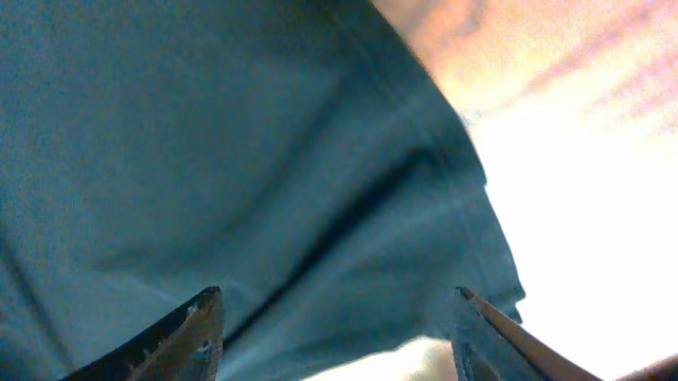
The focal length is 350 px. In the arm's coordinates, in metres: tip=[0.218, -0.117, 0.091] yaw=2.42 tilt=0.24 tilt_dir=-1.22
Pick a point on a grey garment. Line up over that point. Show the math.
Grey garment: pixel (238, 157)
Going straight down, the gripper lands at: (376, 195)
Error right in the picture ≈ -0.083 m
Error up in the picture ≈ 0.017 m
Picture right, in the arm's axes = (cos(yaw), sin(yaw)) = (cos(2.42), sin(2.42)) = (-0.751, 0.661)
Picture up, in the arm's axes = (-sin(yaw), cos(yaw)) = (-0.661, -0.751)
Move = error right · picture right + error up · picture up = -0.083 · (-0.751, 0.661) + 0.017 · (-0.661, -0.751) = (0.051, -0.068) m
Goal = tip + move = (0.218, -0.117) + (0.051, -0.068) = (0.269, -0.185) m
Length of the move = √(0.051² + (-0.068)²) = 0.085 m
Lined up to begin with (within 0.02 m)? 0.085 ≥ 0.02, so no
